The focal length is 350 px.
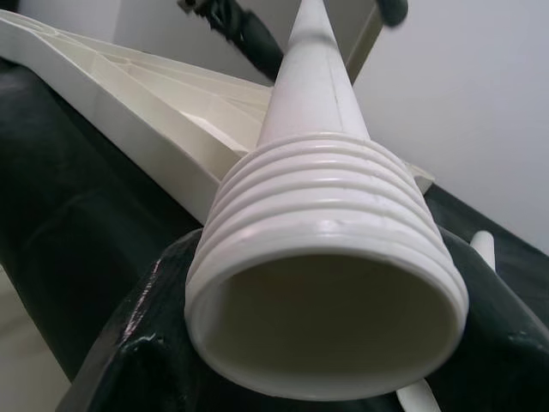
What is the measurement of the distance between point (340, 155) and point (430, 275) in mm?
24

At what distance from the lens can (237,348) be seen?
6.7cm

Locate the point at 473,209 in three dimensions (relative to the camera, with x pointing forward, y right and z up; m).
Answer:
(0.600, 0.345, -0.016)

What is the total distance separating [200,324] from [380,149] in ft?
0.154

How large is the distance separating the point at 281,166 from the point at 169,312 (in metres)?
0.032

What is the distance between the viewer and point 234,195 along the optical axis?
0.063 meters

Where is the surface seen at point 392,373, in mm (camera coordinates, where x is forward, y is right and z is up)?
(64, 22, -32)

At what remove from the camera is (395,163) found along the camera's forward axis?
0.069m

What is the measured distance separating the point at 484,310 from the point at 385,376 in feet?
0.070

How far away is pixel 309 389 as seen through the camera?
0.217ft

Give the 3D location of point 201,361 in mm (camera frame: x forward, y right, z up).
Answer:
(64, -14, -30)

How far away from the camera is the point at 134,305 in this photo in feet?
0.204

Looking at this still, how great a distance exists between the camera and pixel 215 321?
6.6 cm

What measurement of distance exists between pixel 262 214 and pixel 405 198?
25 mm

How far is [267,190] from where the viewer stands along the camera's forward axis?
0.190ft

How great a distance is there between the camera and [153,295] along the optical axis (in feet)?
0.206

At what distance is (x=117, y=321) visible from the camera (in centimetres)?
6.0

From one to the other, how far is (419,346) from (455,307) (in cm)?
1.2
